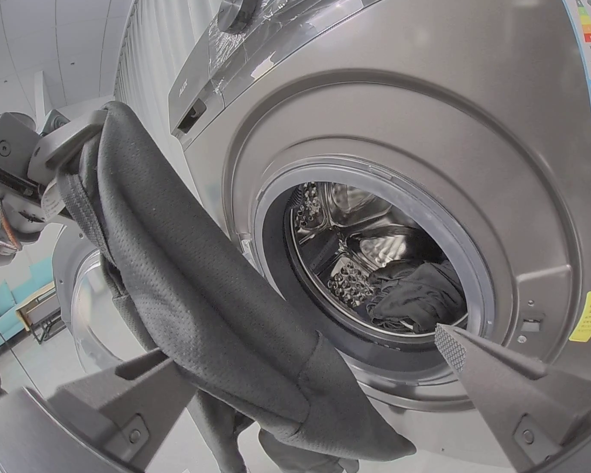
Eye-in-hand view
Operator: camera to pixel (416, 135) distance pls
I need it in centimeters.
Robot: 12.6 cm or so.
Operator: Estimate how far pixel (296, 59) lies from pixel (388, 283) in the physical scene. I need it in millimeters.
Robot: Somewhere around 404 mm.
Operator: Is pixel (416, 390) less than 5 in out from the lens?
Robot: No.
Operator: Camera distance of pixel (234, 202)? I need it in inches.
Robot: Approximately 13.5 in.
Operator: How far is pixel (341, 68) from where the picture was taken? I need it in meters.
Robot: 0.130 m or so.
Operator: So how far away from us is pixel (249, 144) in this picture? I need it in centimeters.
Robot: It's 25.1 cm away.
